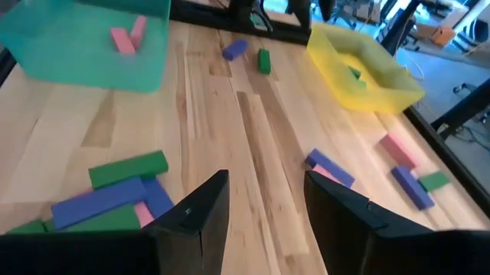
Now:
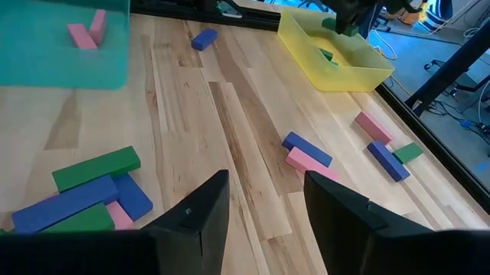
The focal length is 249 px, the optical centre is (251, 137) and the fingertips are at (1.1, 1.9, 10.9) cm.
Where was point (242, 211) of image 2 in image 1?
[261, 225]
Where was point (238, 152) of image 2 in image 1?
[261, 164]
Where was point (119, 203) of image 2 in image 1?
[146, 205]
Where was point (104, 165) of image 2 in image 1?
[135, 166]
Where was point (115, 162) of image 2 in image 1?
[145, 164]
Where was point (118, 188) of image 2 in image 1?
[146, 190]
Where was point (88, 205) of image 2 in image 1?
[118, 204]
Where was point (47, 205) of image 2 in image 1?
[82, 200]
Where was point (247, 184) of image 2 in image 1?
[268, 197]
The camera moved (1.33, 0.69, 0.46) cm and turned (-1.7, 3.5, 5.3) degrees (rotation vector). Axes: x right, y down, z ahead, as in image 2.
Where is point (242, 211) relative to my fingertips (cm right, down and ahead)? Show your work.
Match in image 1: (261, 225)
Lens distortion: small
Corrected for the turn = (261, 225) rotated by (1.7, -3.5, -5.3) degrees = (253, 216)
Parallax in x = 253 - 242 = 11 px
Pixels from centre = 253 - 251 = 2 px
Depth = (focal length * move right - pixels from centre * move ahead) / parallax = (249 * 1.33 - 2 * 0.46) / 11 = (331.17 - 0.92) / 11 = 330.25 / 11 = 30.0 cm
Right of the camera = (x - centre x) * depth / focal length = (242 - 251) * 30.0 / 249 = -1.1 cm
Down from the camera = (y - centre y) * depth / focal length = (211 - 137) * 30.0 / 249 = 8.9 cm
Offset = (right, down, depth) - fingertips = (-1.1, 8.9, 30.0) - (1.1, 1.9, 10.9) = (-2.2, 7.0, 19.1) cm
Between the fingers? no
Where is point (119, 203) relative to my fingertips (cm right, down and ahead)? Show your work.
Match in image 1: (146, 205)
Lens distortion: small
Corrected for the turn = (146, 205) rotated by (1.7, -3.5, -5.3) degrees = (135, 209)
Parallax in x = 135 - 119 = 16 px
Pixels from centre = 135 - 251 = -116 px
Depth = (focal length * move right - pixels from centre * move ahead) / parallax = (249 * 1.33 - (-116) * 0.46) / 16 = (331.17 - (-53.36)) / 16 = 384.53 / 16 = 24.0 cm
Right of the camera = (x - centre x) * depth / focal length = (119 - 251) * 24.0 / 249 = -12.7 cm
Down from the camera = (y - centre y) * depth / focal length = (203 - 137) * 24.0 / 249 = 6.4 cm
Offset = (right, down, depth) - fingertips = (-12.7, 6.4, 24.0) - (1.1, 1.9, 10.9) = (-13.8, 4.5, 13.1) cm
Between the fingers? no
